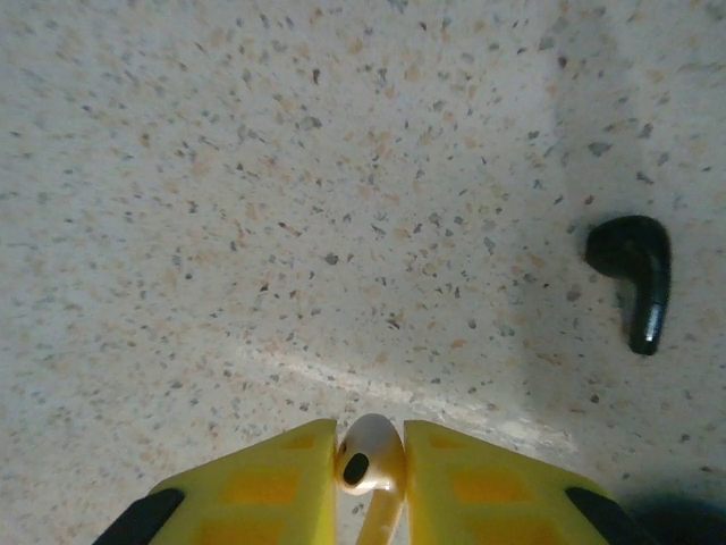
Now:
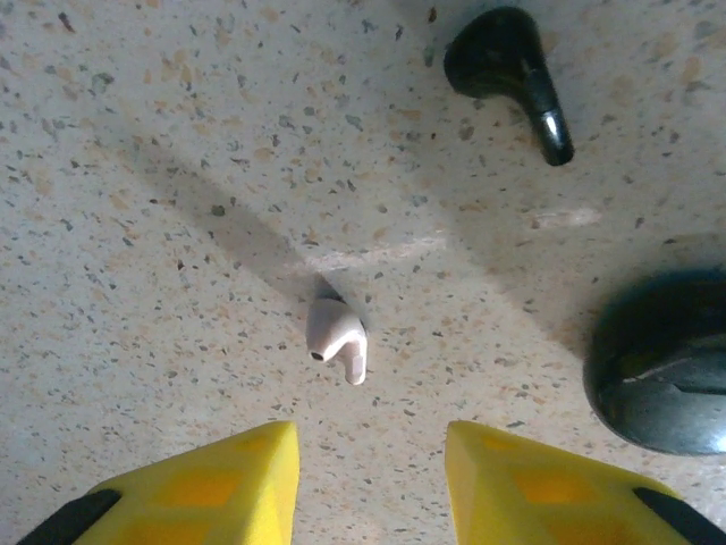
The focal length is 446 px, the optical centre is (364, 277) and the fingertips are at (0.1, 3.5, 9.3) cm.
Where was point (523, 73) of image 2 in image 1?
[651, 268]
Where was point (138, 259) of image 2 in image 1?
[231, 265]
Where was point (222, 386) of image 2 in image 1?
[216, 421]
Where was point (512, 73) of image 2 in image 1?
[641, 264]
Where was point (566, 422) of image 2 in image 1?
out of view
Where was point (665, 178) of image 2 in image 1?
[718, 409]
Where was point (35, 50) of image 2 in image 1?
[277, 80]
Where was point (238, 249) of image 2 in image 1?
[326, 298]
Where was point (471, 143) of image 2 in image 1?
[573, 305]
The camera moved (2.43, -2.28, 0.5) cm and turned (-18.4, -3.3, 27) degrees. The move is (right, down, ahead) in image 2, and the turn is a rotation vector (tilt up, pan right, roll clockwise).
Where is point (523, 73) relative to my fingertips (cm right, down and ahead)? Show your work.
Match in image 1: (651, 268)
Lens distortion: small
Corrected for the turn = (651, 268) rotated by (18.4, 3.3, -27) degrees = (646, -42)
Disparity in x = 646 - 523 = 123 px
Pixels from centre = 646 - 364 = 282 px
Depth = (focal length * move right - pixels from centre * move ahead) / disparity = (446 * 2.43 - 282 * 0.5) / 123 = (1083.78 - 141) / 123 = 942.78 / 123 = 7.7 cm
Right of the camera = (x - centre x) * depth / focal length = (523 - 364) * 7.7 / 446 = 2.7 cm
Down from the camera = (y - centre y) * depth / focal length = (73 - 277) * 7.7 / 446 = -3.5 cm
From the fingertips = (right, down, depth) - fingertips = (2.7, -3.5, 7.7) - (0.1, 3.5, 9.3) = (2.6, -7.0, -1.6) cm
Between the fingers? no
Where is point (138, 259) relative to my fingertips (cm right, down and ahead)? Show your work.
Match in image 1: (231, 265)
Lens distortion: small
Corrected for the turn = (231, 265) rotated by (18.4, 3.3, -27) degrees = (229, 182)
Disparity in x = 229 - 138 = 91 px
Pixels from centre = 229 - 364 = -135 px
Depth = (focal length * move right - pixels from centre * move ahead) / disparity = (446 * 2.43 - (-135) * 0.5) / 91 = (1083.78 - (-67.5)) / 91 = 1151.28 / 91 = 12.7 cm
Right of the camera = (x - centre x) * depth / focal length = (138 - 364) * 12.7 / 446 = -6.4 cm
Down from the camera = (y - centre y) * depth / focal length = (259 - 277) * 12.7 / 446 = -0.5 cm
From the fingertips = (right, down, depth) - fingertips = (-6.4, -0.5, 12.7) - (0.1, 3.5, 9.3) = (-6.5, -4.0, 3.4) cm
Between the fingers? no
